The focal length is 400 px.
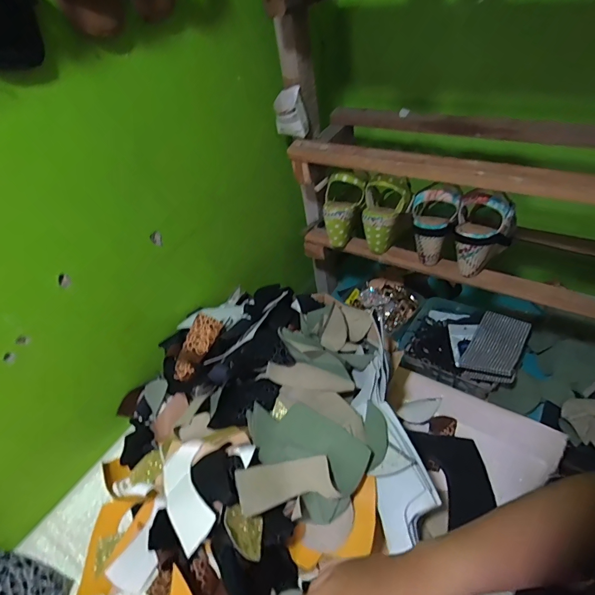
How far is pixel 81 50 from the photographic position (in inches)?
18.29

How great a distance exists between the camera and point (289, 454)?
48.6 cm

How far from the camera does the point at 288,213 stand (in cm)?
95.4

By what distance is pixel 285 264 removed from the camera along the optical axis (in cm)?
99.8

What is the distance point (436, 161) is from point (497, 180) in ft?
0.305

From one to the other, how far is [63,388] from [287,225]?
22.89 inches

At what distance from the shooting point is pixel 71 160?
0.518 metres

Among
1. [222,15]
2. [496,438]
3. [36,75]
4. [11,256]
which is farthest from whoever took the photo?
[222,15]

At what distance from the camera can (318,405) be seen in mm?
537

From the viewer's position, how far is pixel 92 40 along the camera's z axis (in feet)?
1.527

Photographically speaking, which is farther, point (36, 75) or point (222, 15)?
point (222, 15)

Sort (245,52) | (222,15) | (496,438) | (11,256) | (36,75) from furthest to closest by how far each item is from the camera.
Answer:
(245,52) > (222,15) > (496,438) > (11,256) > (36,75)

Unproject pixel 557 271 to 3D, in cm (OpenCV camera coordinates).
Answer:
(59.7, -6.0, 90.9)

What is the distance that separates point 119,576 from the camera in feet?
1.729

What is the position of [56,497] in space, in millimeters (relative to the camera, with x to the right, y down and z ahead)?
(-393, 327, 646)

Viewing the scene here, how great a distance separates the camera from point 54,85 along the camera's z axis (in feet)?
1.493

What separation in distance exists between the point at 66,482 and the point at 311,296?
50.8 centimetres

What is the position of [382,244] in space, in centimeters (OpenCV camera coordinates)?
(16.2, -10.2, 75.6)

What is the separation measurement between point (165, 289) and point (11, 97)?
1.218 ft

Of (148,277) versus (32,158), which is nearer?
(32,158)

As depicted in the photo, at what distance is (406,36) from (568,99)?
359 mm

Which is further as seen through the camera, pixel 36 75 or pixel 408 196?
pixel 408 196

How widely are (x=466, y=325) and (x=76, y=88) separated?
0.779 m
